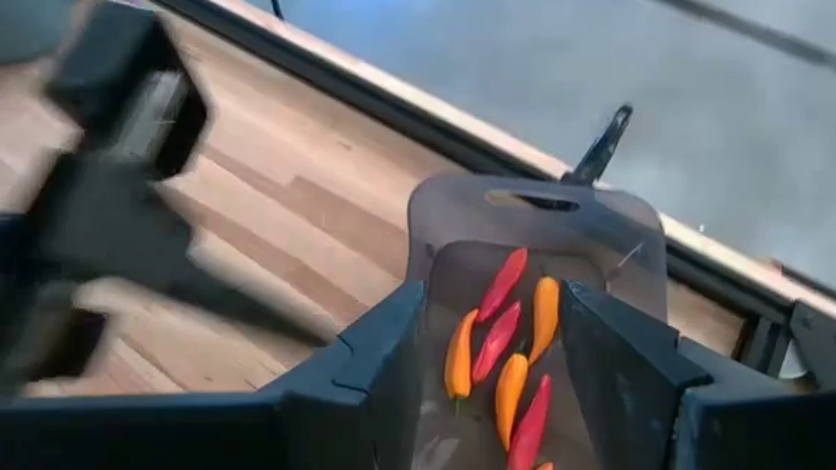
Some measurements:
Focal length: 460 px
If the photo is rotated 90 degrees clockwise, which ends up farther right: the yellow-orange pepper at 546,287 or the thin red pepper at 530,429? The yellow-orange pepper
If you had to point to where the yellow-orange pepper at 546,287 isn't, would you point left or right of centre? Left
